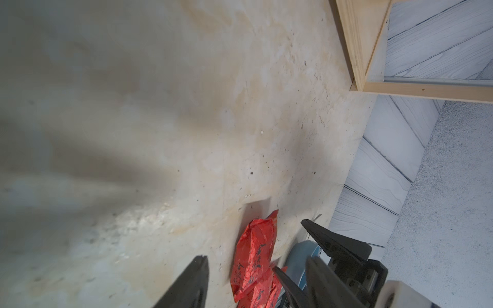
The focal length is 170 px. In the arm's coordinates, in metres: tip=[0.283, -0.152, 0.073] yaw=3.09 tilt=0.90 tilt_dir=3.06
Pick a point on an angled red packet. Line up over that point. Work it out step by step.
Angled red packet: at (257, 239)
Going straight down, the gripper lands at: (189, 210)
Error right in the image ≈ 0.054 m
Error up in the image ≈ -0.063 m
Image right, in the arm's axes = (cos(yaw), sin(yaw)) = (cos(3.09), sin(3.09)) = (-0.999, 0.052)
Image up, in the arm's axes = (-sin(yaw), cos(yaw)) = (-0.052, -0.999)
Move = error right × image right + error up × image up = 0.054 × (-0.999, 0.052) + (-0.063) × (-0.052, -0.999) = (-0.051, 0.066) m
New position = tip + move = (0.283, -0.152) + (-0.051, 0.066) = (0.232, -0.086) m
Distance to move = √((-0.051)² + 0.066²) = 0.083 m
Lined up before moving (within 0.02 m)? 0.083 ≥ 0.02, so no
